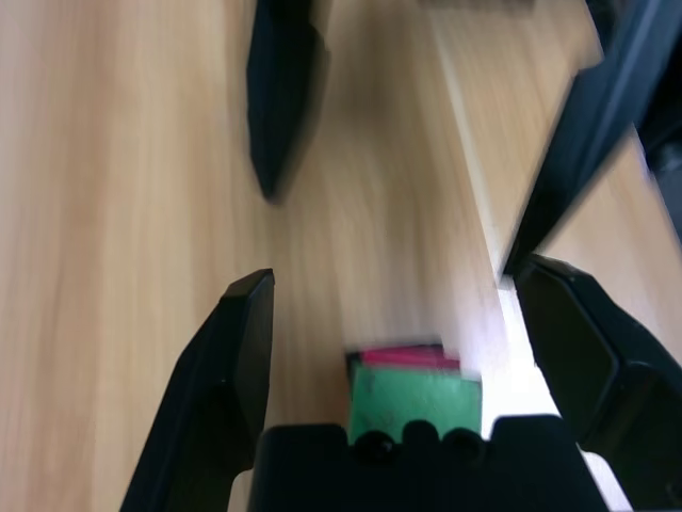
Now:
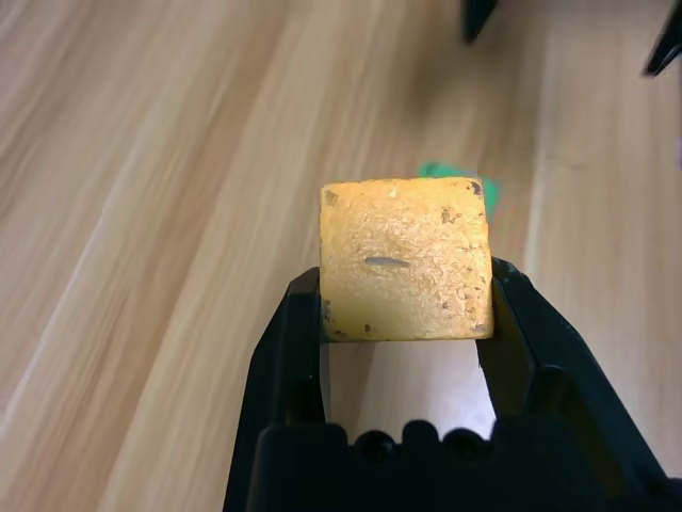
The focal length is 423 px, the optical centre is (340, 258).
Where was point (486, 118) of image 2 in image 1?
[406, 177]
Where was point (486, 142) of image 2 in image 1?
[416, 209]
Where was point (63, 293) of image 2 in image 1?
out of view
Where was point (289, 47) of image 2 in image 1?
[129, 147]
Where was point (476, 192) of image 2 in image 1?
moved
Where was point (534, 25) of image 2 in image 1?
[424, 37]
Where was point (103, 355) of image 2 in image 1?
out of view
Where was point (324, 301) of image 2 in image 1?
moved
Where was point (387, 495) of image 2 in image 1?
on the gripper
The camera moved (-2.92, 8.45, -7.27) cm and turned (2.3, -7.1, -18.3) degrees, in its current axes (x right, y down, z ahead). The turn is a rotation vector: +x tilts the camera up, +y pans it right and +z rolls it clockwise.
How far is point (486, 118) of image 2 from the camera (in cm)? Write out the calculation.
Same point in image 1: (406, 177)
Lens distortion: small
With the camera's turn undone = (406, 177) rotated by (-2.3, 7.1, 18.3) degrees = (480, 226)
Parallax in y = 226 - 118 = 108 px
Pixels from centre = 226 - 258 = -32 px
Depth = (focal length * move down - pixels from centre * move ahead) / parallax = (423 * 8.45 - (-32) * (-7.27)) / 108 = (3574.35 - 232.64) / 108 = 3341.71 / 108 = 30.9 cm
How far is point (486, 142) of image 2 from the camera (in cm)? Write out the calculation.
Same point in image 1: (416, 209)
Lens distortion: small
With the camera's turn undone = (416, 209) rotated by (-2.3, 7.1, 18.3) degrees = (480, 260)
Parallax in y = 260 - 142 = 118 px
Pixels from centre = 260 - 258 = 2 px
Depth = (focal length * move down - pixels from centre * move ahead) / parallax = (423 * 8.45 - 2 * (-7.27)) / 118 = (3574.35 - (-14.54)) / 118 = 3588.89 / 118 = 30.4 cm
